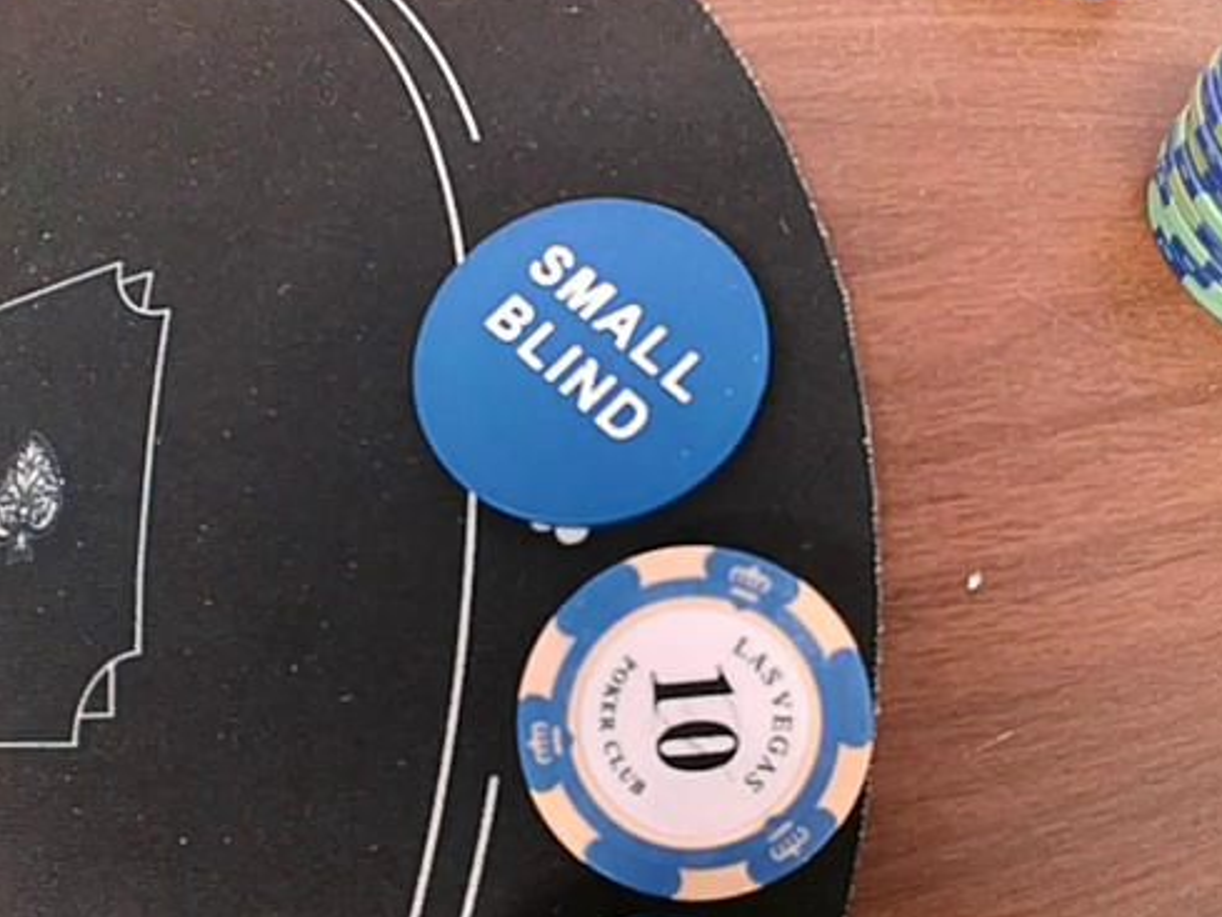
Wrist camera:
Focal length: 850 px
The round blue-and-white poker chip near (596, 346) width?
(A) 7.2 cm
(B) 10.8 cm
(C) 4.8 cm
C
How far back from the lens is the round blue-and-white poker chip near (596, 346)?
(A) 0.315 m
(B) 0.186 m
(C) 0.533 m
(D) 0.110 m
D
